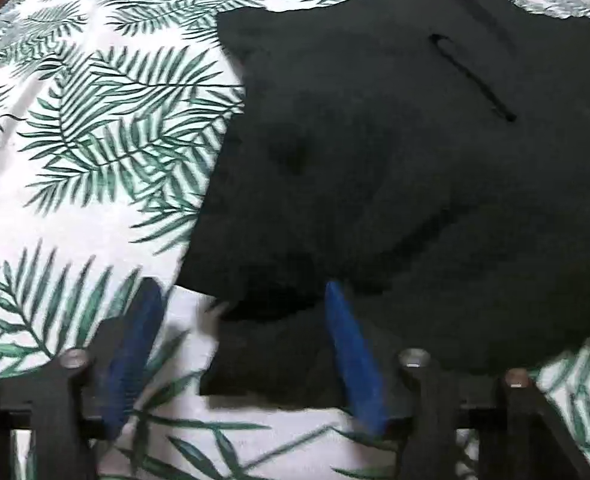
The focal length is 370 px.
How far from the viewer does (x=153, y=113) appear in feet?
0.701

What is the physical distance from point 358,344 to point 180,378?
0.065 meters

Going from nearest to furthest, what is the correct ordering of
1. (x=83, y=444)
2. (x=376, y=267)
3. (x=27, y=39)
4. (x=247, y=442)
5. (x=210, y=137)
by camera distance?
(x=83, y=444) → (x=247, y=442) → (x=376, y=267) → (x=210, y=137) → (x=27, y=39)

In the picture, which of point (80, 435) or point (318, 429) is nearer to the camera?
point (80, 435)

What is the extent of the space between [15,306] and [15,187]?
0.292 feet

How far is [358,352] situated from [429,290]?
4.9cm

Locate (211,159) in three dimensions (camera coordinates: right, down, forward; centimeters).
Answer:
(-4.5, -4.3, 19.0)

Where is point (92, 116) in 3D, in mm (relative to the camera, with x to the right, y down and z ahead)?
(-135, -81, 211)

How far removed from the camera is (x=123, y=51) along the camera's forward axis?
253 millimetres

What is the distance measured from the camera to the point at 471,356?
11.3cm

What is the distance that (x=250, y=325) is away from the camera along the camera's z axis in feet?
0.415

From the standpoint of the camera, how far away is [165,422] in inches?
4.23

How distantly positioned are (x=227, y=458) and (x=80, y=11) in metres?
0.450

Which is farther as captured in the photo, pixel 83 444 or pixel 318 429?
pixel 318 429

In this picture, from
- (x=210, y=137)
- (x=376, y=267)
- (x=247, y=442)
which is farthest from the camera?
(x=210, y=137)

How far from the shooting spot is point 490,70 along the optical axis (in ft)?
0.613

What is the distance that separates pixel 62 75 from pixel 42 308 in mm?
215

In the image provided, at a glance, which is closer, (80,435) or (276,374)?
(80,435)

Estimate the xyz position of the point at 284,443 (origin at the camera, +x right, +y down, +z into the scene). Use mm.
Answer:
(-1, 66, 106)

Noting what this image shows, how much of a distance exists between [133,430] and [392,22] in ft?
0.906

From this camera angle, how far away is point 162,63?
0.241 m

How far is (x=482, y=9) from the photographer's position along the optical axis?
23.9 cm

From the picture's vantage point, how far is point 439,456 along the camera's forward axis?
5.4 centimetres
